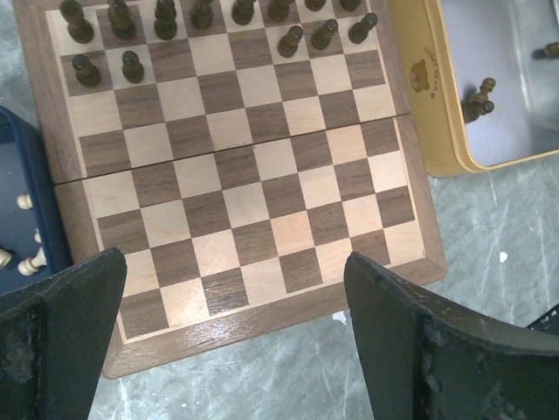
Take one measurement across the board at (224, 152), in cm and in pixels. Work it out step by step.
Real size ≈ 28.2 cm
Endpoints: (56, 191), (406, 110)
Size in the image = √((406 - 56)² + (191 - 110)²) = 359 px
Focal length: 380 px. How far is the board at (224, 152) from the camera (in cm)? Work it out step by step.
Distance = focal length × real size / size in the image = 380 × 28.2 / 359 = 29.8 cm
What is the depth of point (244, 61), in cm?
29.1
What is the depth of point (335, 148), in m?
0.303
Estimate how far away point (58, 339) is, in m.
0.097
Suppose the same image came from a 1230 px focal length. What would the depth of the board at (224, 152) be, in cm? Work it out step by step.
Distance = focal length × real size / size in the image = 1230 × 28.2 / 359 = 96.6 cm
